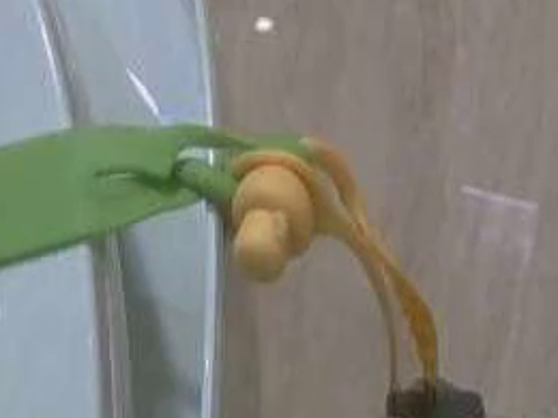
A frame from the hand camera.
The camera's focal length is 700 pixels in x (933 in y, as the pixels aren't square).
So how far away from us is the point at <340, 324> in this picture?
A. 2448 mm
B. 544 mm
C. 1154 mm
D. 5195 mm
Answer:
B. 544 mm
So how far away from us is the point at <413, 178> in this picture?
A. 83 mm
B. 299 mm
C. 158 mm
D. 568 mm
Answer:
D. 568 mm
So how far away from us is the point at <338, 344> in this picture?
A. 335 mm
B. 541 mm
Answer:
B. 541 mm
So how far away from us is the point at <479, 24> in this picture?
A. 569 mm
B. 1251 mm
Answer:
A. 569 mm
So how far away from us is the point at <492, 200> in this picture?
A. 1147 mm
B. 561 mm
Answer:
B. 561 mm
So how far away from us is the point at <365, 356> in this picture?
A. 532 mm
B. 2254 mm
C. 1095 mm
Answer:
A. 532 mm
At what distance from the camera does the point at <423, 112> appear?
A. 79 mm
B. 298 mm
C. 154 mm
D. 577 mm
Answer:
D. 577 mm
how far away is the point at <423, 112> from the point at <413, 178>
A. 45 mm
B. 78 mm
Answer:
A. 45 mm
